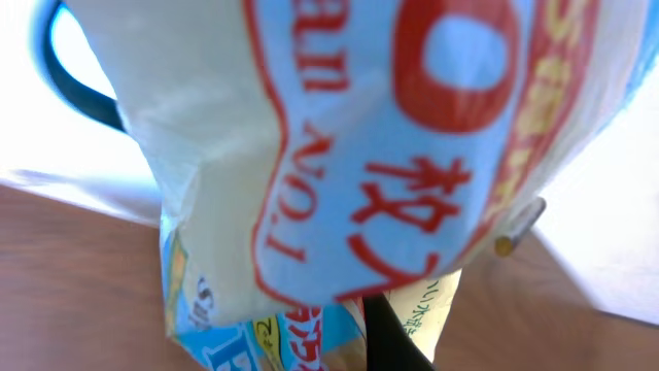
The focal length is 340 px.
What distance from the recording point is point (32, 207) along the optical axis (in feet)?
0.39

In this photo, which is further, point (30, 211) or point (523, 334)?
point (523, 334)

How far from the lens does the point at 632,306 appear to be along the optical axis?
1.725ft

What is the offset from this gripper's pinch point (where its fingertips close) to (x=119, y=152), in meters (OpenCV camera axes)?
(-0.085, -0.048, 0.041)

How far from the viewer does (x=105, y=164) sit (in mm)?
134

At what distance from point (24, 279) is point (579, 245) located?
0.50 m

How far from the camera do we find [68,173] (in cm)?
12.6

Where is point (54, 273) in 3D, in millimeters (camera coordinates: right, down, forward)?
(-102, 34, 124)

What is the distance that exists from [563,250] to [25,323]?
0.52 meters

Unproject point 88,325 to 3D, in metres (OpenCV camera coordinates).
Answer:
(-0.094, 0.056, 0.131)

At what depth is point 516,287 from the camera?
1.225 feet

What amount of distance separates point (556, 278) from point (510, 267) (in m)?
0.15

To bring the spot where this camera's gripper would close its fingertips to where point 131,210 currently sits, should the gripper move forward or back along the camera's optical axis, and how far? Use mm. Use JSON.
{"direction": "forward", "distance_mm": 45}

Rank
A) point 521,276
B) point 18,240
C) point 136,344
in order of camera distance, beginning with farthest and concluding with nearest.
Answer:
point 521,276, point 136,344, point 18,240

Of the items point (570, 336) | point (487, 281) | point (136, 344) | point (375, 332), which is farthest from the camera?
point (570, 336)

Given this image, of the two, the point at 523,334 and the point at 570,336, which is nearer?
the point at 523,334

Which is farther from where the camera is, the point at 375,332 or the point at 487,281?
the point at 487,281

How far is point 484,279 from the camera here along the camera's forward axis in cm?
32.6

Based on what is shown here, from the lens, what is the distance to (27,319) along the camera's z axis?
0.393ft

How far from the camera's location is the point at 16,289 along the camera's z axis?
11.8cm

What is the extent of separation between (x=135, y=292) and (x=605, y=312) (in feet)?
2.57

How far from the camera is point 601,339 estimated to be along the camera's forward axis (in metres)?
0.60

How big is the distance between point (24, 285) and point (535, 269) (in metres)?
0.47

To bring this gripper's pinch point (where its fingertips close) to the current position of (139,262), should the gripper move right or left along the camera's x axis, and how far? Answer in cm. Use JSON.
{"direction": "left", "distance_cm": 8.0}

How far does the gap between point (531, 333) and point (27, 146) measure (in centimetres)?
49.8

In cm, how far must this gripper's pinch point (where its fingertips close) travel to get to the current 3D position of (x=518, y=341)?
39.1

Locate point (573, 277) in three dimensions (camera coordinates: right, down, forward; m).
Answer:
(0.369, 0.140, 0.495)
